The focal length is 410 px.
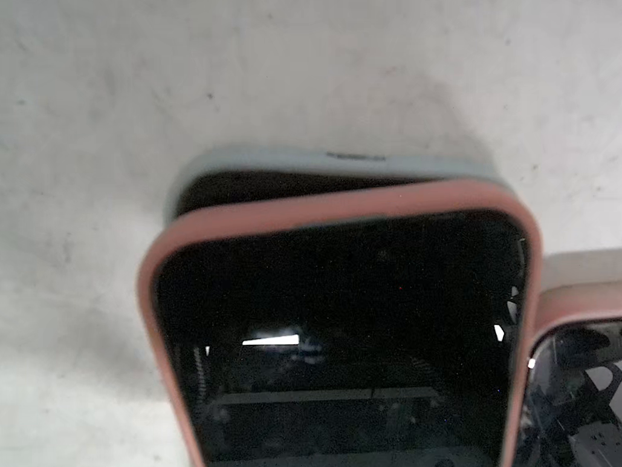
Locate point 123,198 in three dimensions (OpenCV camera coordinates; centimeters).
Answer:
(-3.8, -0.6, 8.5)

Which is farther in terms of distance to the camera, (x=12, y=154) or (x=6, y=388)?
(x=6, y=388)

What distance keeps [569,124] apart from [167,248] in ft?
0.26

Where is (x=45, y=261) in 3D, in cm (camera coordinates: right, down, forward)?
(-5.6, 0.6, 9.0)

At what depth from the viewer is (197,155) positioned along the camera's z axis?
0.08 metres

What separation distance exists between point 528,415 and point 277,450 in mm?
63

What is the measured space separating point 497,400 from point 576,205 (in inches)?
1.68

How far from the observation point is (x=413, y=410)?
8.4 centimetres

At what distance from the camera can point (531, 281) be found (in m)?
0.07

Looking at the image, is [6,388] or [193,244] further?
[6,388]

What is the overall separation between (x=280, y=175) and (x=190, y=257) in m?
0.02

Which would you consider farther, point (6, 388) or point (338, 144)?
point (6, 388)

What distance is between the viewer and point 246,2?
73 millimetres

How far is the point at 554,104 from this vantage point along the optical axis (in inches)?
3.04

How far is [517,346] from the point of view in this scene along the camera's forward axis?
7.7cm

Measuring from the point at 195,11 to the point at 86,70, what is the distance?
0.072 ft

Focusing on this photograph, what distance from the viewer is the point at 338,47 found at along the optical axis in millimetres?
75

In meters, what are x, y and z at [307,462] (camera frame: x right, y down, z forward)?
(-0.001, 0.049, 0.089)

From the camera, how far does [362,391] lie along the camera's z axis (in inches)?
3.23

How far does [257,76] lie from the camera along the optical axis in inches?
3.04

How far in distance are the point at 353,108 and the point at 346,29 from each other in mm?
12
